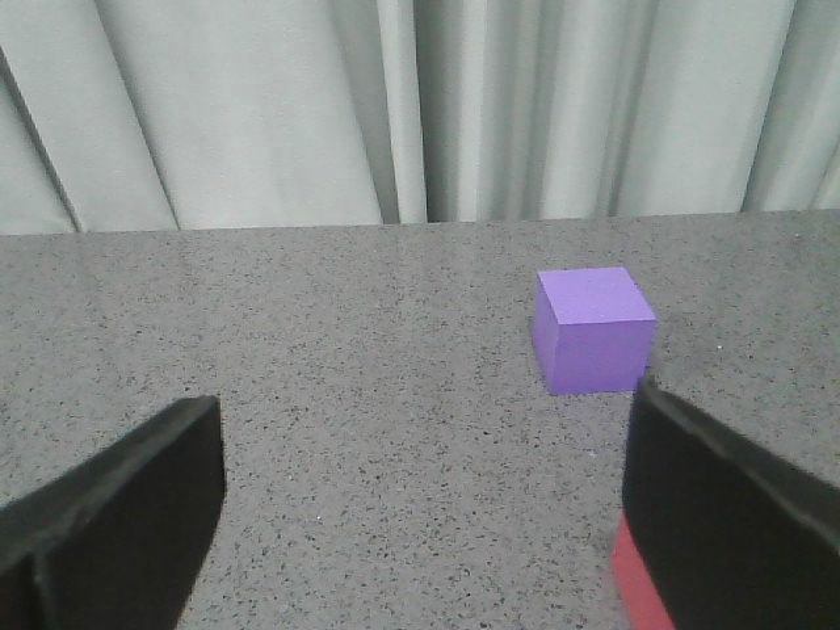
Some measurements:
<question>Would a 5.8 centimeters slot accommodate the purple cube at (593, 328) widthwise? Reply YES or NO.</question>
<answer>NO</answer>
